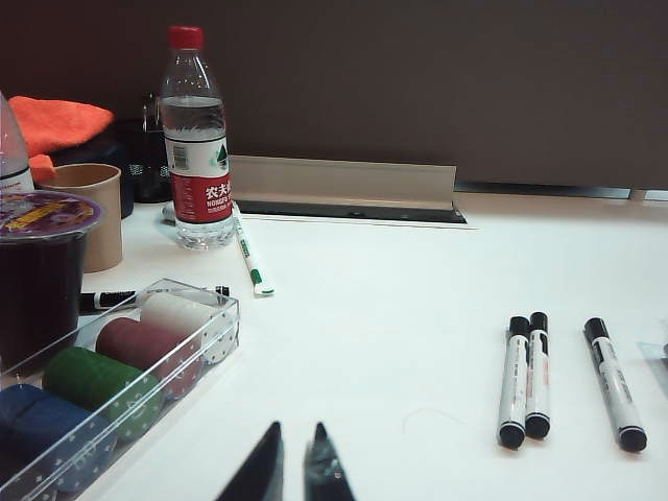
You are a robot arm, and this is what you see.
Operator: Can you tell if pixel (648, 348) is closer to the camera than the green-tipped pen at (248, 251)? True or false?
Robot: True
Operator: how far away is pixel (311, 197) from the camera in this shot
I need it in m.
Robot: ~0.710 m
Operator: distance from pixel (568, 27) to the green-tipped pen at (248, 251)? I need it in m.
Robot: ~0.522 m
